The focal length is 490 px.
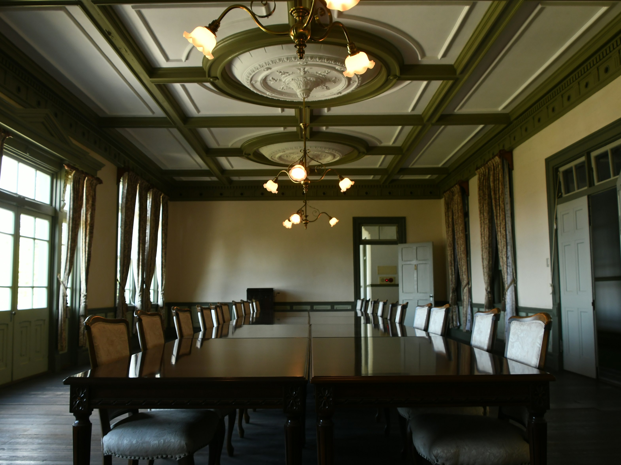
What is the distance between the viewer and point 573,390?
4755mm

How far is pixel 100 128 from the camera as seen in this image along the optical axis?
274 inches

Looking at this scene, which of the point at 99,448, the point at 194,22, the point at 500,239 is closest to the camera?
the point at 99,448

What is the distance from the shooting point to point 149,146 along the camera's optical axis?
8.19m

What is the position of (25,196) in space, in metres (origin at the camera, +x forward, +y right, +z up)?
(5.48, -3.22, 0.40)

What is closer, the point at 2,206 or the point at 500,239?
the point at 2,206

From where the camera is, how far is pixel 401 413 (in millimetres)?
2665

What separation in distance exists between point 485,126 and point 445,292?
446 centimetres

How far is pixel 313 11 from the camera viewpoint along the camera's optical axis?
238 cm

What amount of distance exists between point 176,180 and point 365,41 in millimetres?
7042

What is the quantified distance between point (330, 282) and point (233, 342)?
7.79m

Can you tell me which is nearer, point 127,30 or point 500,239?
point 127,30

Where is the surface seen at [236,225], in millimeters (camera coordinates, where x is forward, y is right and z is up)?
(10930, -1661, 164)

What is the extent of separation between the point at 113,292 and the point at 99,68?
369cm

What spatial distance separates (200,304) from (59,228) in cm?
482

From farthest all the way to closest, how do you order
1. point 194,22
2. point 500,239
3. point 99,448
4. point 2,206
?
point 500,239 → point 2,206 → point 194,22 → point 99,448

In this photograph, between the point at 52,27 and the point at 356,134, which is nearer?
the point at 52,27

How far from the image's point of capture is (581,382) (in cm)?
517

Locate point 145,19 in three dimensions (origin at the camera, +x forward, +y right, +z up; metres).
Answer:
(4.25, -1.44, 1.85)

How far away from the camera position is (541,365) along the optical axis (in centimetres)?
212

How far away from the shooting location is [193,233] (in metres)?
10.9

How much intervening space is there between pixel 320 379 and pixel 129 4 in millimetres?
3521

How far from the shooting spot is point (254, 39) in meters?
4.51
